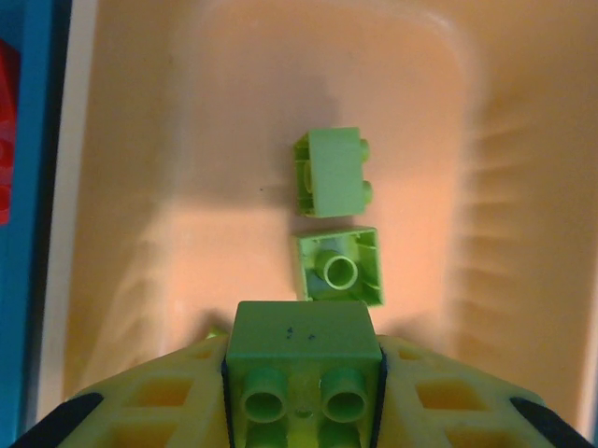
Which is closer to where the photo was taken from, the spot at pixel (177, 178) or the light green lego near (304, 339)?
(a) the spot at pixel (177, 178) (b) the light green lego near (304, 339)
(b)
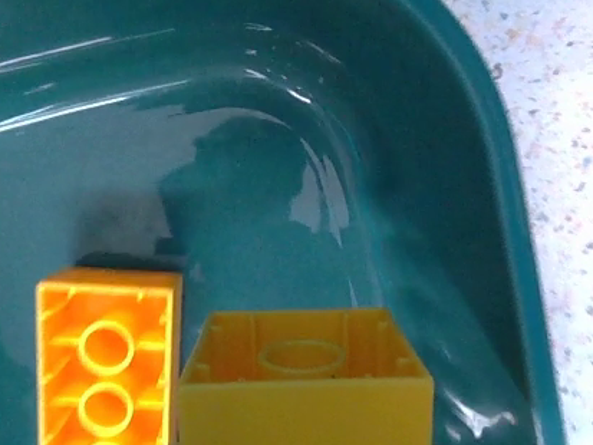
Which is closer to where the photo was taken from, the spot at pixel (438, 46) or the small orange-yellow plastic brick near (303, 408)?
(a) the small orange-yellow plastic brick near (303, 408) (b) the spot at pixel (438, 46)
(a)
